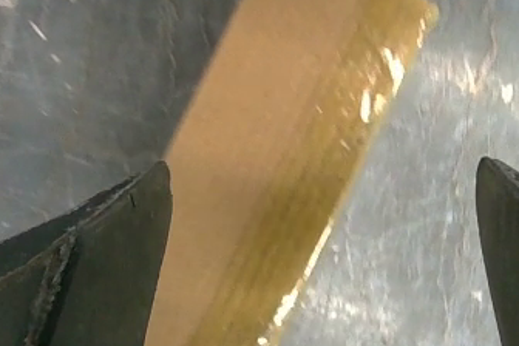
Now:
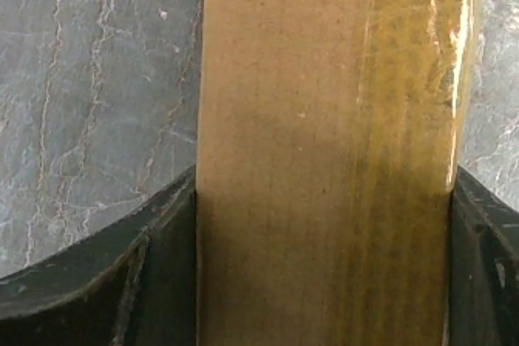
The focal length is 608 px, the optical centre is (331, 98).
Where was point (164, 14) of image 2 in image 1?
[56, 59]
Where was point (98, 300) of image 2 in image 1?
on the gripper
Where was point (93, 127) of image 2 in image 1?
out of view
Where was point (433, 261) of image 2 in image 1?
moved
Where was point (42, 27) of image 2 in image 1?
out of view
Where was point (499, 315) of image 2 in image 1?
on the gripper
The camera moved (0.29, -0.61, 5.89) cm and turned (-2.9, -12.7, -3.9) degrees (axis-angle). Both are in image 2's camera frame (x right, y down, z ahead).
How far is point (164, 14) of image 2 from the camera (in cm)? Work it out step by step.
Match in image 1: (56, 59)
Lens distortion: small
Corrected for the turn = (56, 59) rotated by (2.9, 12.7, 3.9) degrees = (209, 19)
Disparity in x = 209 − 164 = 45 px
Pixels from centre = 209 − 331 = -122 px
Depth = (focal length × move right − pixels from centre × move ahead) / disparity = (608 × 0.29 − (-122) × 5.89) / 45 = (176.32 − (-718.58)) / 45 = 894.9 / 45 = 19.9 cm
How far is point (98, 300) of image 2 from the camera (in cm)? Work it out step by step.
Match in image 1: it moves with the camera, so can't triangulate
Depth ≈ 7.4 cm
